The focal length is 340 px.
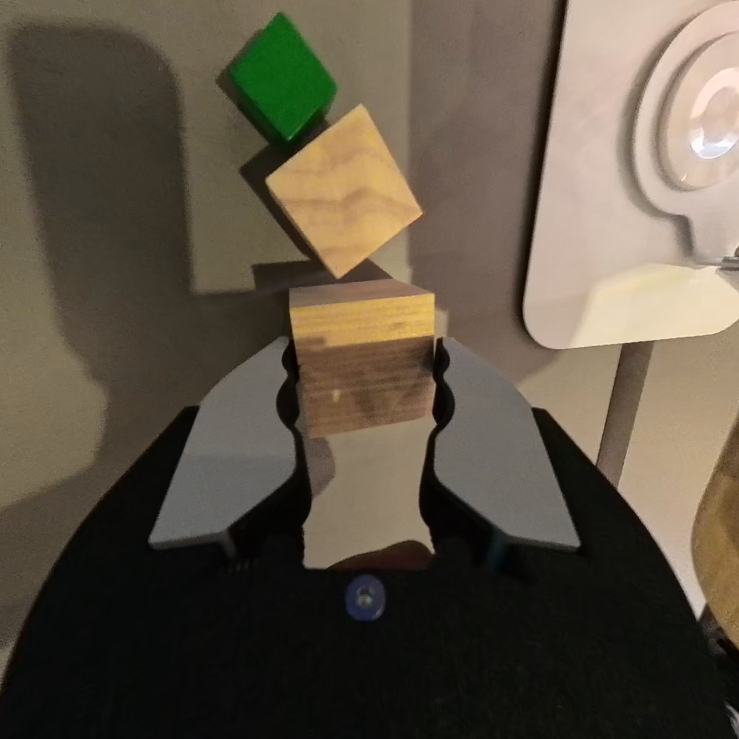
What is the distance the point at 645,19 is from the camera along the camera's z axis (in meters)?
0.144

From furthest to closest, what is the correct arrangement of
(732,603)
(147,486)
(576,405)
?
1. (576,405)
2. (732,603)
3. (147,486)

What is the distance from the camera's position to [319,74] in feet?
0.359

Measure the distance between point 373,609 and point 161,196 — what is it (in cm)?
15.6

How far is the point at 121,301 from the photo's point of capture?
142 mm

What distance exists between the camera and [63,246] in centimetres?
13.1

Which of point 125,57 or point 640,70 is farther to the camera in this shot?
point 640,70

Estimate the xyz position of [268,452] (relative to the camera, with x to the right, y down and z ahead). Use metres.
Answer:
(-0.023, 0.019, 0.077)

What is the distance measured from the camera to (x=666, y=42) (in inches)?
5.86

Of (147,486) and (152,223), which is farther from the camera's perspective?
(152,223)

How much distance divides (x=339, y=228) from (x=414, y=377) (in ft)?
0.197

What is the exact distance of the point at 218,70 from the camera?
12.2 cm

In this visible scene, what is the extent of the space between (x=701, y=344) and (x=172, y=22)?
327mm

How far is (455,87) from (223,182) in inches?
4.14

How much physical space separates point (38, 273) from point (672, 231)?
30.5 centimetres

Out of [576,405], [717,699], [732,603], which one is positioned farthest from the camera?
[576,405]

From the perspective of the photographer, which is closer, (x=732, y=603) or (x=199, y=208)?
(x=732, y=603)

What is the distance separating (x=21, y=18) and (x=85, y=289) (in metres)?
0.086

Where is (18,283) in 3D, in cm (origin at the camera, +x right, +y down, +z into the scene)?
(-13.9, -3.4, 13.2)

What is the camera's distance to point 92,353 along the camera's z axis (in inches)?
5.77

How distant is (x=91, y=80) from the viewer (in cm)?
11.6

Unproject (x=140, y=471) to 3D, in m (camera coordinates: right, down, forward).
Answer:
(-0.049, 0.022, 0.072)

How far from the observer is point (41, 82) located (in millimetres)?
113
